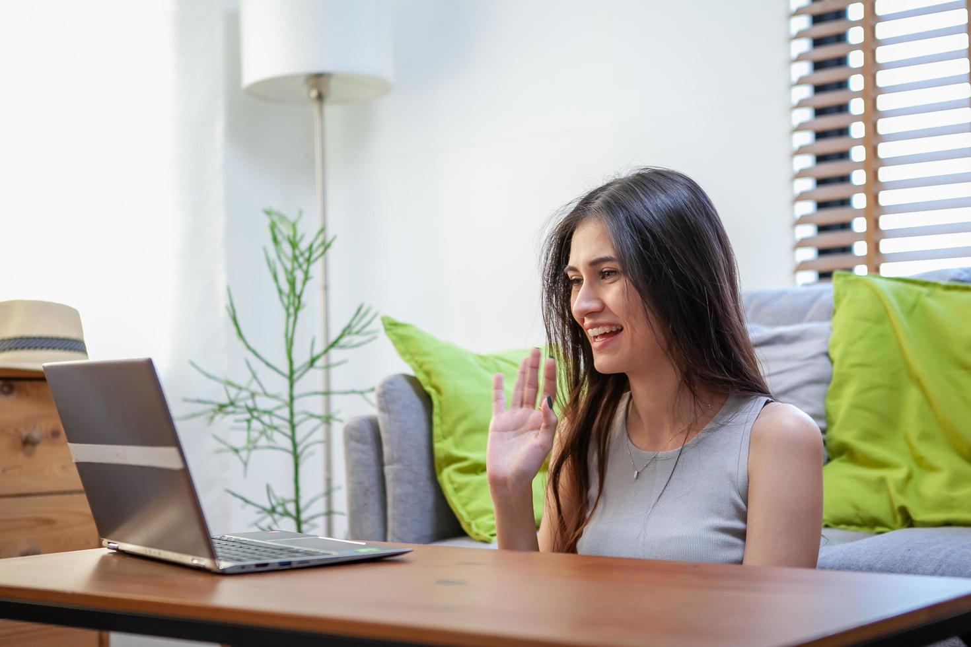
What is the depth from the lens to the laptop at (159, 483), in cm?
102.3
